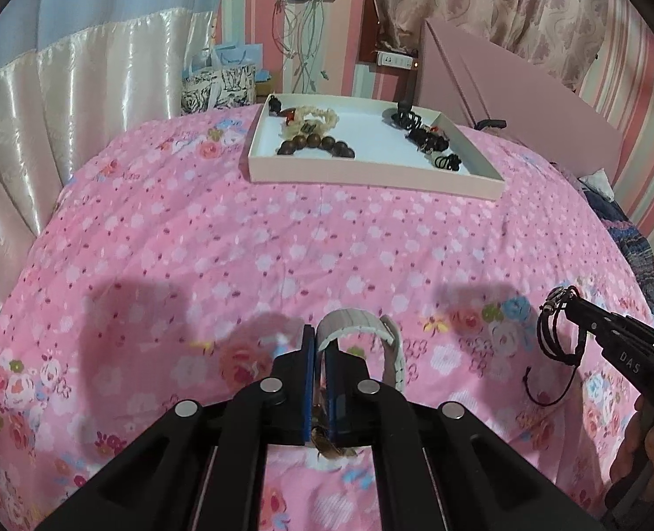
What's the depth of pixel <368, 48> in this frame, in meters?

About 0.828 meters

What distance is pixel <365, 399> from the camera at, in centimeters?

About 7.3 centimeters

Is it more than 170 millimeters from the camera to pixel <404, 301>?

Yes

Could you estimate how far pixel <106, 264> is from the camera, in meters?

About 0.187 meters

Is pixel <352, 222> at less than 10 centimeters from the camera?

No

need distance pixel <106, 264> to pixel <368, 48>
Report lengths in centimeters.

About 114.1 centimeters

